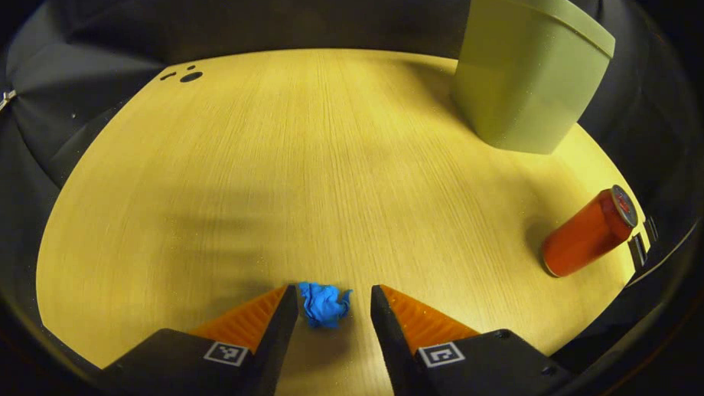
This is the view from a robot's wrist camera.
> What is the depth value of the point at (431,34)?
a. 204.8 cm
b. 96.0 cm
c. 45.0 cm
c
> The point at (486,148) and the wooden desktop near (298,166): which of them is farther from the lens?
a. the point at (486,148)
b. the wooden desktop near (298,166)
a
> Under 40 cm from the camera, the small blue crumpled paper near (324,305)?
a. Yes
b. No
a
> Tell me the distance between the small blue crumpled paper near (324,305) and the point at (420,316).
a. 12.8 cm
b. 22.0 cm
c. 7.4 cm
c
